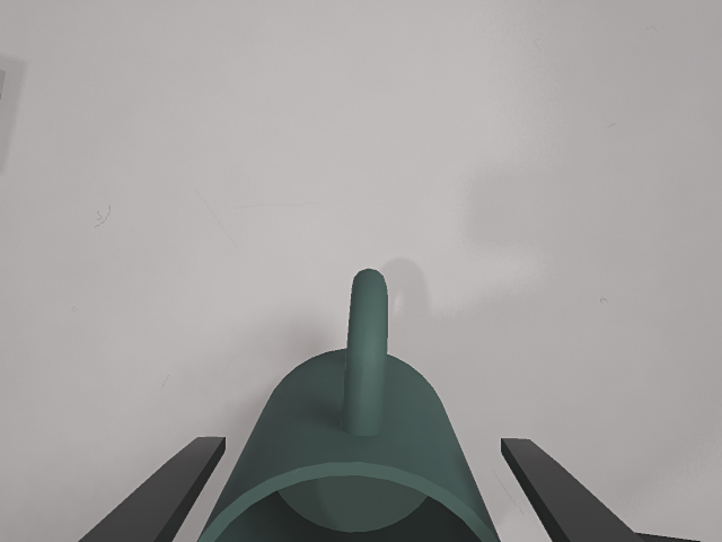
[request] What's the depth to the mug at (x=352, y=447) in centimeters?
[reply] Roughly 12.5 cm.
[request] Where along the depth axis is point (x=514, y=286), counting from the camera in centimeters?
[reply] Roughly 21.5 cm.
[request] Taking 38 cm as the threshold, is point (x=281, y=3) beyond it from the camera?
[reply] No.
